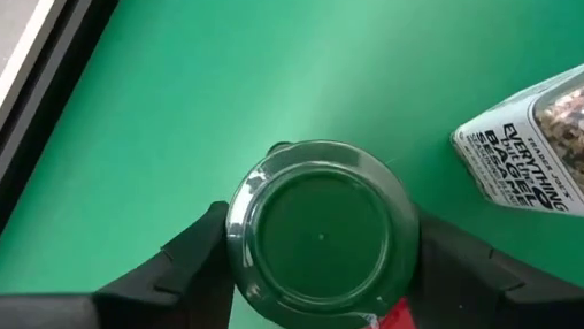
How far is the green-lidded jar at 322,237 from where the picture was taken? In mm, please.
~79 millimeters
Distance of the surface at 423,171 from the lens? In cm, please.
~19.1 centimeters
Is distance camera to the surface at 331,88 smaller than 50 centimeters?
yes
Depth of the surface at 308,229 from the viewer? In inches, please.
~3.1 inches
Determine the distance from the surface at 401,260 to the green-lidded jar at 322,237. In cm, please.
~1.7 centimeters
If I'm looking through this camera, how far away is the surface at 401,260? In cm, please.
~7.9 centimeters
